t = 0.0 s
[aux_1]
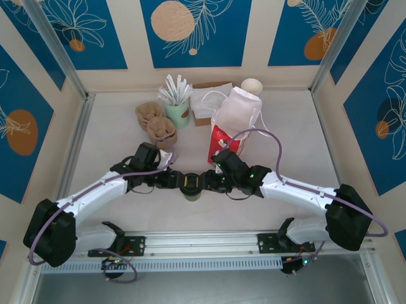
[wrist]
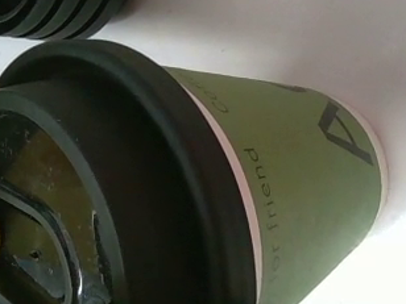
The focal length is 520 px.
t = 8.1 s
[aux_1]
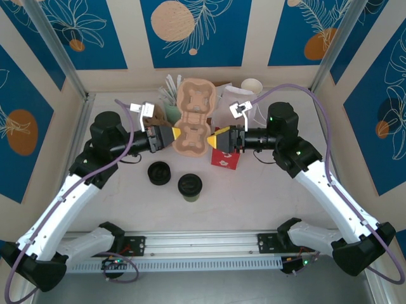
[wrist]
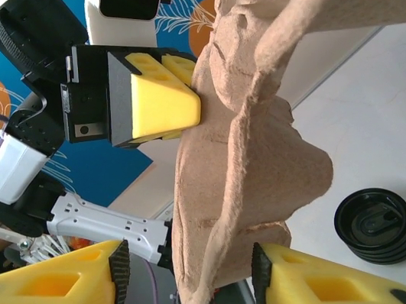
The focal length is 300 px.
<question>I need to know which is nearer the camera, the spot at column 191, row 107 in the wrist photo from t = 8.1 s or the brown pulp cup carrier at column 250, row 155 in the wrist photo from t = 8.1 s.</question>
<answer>The brown pulp cup carrier at column 250, row 155 in the wrist photo from t = 8.1 s</answer>
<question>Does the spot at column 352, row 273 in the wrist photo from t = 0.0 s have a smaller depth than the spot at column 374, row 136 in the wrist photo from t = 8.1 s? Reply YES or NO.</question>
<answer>YES</answer>
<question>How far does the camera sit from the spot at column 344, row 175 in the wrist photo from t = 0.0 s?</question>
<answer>14.3 cm</answer>
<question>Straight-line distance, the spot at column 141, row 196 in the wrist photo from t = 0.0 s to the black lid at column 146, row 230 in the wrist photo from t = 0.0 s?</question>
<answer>0.6 cm</answer>
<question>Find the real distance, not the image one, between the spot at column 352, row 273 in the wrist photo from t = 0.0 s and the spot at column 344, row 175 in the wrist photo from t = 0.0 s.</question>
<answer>6.2 cm</answer>
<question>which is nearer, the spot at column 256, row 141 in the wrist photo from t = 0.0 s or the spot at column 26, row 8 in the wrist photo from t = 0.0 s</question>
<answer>The spot at column 256, row 141 in the wrist photo from t = 0.0 s</answer>
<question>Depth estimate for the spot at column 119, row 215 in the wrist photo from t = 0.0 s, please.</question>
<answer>8.6 cm</answer>
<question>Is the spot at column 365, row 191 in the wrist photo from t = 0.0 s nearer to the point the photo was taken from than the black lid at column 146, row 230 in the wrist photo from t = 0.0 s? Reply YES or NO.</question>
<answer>NO</answer>
